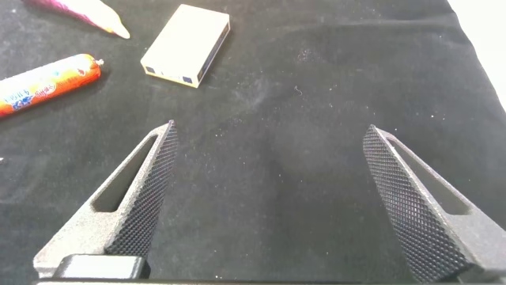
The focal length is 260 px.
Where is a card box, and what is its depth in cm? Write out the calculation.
Location: (187, 45)
Endpoints: (162, 30), (213, 59)
Size in pixels = sqrt((213 - 162)^2 + (59 - 30)^2) = 59 px
Physical size ≈ 6.4 cm
Depth = focal length * physical size / size in pixels = 260 * 6.4 / 59 = 28.2 cm
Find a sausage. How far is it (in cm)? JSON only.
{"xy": [47, 83], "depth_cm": 24.7}
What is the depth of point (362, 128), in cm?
23.5
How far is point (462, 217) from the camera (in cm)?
7.7
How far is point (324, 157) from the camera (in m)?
0.224
